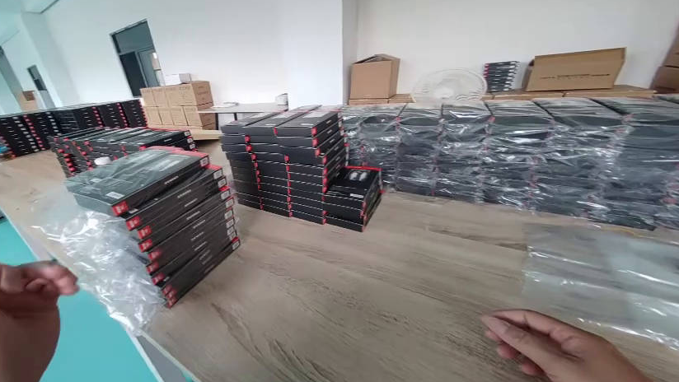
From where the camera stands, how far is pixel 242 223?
622mm

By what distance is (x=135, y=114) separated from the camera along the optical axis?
1536 millimetres

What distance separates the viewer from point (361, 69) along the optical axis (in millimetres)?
2179

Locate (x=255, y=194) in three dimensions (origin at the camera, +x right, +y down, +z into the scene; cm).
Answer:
(-19.9, 1.8, 64.1)

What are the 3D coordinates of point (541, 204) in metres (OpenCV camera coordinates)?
(0.373, 0.020, 0.725)

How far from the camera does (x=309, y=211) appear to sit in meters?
0.630

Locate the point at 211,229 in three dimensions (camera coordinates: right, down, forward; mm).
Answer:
(-207, 92, 427)

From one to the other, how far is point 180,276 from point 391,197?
0.533 metres

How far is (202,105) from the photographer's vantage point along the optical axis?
3.129 meters

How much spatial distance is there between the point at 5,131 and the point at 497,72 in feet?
11.286

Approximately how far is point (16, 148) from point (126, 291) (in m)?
2.022

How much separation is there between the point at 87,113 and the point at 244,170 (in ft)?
5.186

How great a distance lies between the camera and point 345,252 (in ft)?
1.855

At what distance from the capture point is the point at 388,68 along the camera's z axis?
2160mm

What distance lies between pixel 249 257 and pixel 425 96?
1557mm

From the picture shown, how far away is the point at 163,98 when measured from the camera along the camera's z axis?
3.010 meters

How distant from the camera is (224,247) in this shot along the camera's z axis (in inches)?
19.21

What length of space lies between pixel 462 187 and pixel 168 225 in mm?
647
